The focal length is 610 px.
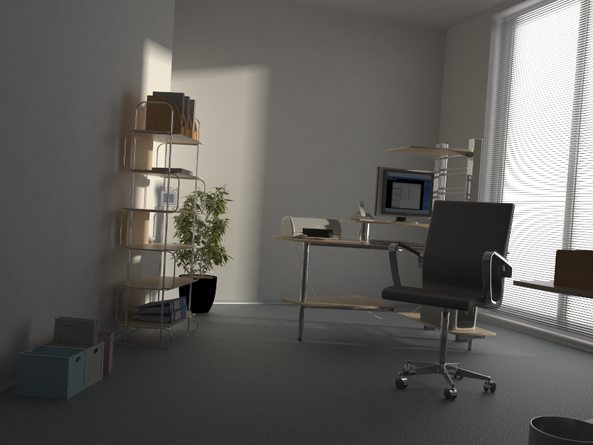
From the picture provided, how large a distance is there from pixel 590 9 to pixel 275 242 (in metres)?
3.41

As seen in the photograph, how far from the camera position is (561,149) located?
521 centimetres

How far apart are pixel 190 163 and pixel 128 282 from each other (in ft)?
6.72

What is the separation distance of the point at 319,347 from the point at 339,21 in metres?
3.56

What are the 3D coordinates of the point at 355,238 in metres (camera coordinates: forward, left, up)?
(6.41, -0.61, -0.16)

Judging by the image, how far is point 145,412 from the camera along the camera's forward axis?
2.71 m

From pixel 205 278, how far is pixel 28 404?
105 inches

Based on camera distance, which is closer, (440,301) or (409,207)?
(440,301)

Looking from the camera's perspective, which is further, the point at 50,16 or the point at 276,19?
the point at 276,19

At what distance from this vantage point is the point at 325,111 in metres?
6.25

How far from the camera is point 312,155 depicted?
6.22 meters

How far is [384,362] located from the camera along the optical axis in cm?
389

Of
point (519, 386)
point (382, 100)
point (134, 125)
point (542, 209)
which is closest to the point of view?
point (519, 386)

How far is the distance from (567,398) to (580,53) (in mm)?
3056

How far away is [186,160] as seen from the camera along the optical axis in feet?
19.0

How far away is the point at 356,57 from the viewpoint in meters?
6.34

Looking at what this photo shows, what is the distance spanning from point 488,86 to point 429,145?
958 mm

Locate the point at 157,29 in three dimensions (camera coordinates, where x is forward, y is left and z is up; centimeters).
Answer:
(461, 103, 143)

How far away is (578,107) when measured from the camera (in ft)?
16.2

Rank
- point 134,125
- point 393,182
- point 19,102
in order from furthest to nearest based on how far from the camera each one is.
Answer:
1. point 393,182
2. point 134,125
3. point 19,102

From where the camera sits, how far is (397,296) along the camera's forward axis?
127 inches

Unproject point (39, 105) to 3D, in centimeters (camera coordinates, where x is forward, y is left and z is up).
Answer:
(310, 128, 58)

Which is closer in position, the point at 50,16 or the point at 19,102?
the point at 19,102
